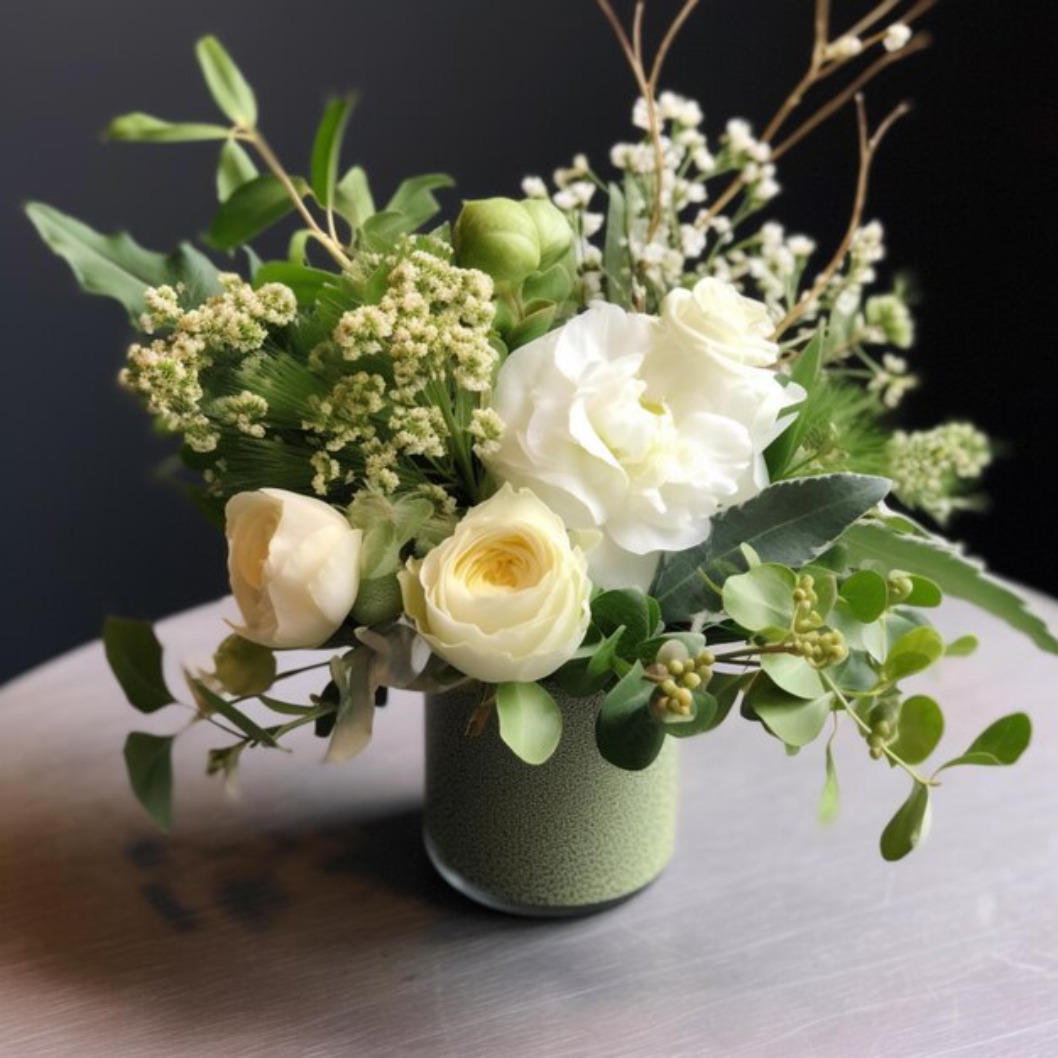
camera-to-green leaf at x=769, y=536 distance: 79.7 cm
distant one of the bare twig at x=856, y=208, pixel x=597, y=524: The bare twig at x=856, y=208
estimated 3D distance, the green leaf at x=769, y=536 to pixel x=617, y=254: 16.3 cm
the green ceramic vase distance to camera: 85.9 cm
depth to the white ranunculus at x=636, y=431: 75.7 cm
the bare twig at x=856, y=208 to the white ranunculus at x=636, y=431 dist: 20.5 cm
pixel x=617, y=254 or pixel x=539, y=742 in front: Pixel x=539, y=742
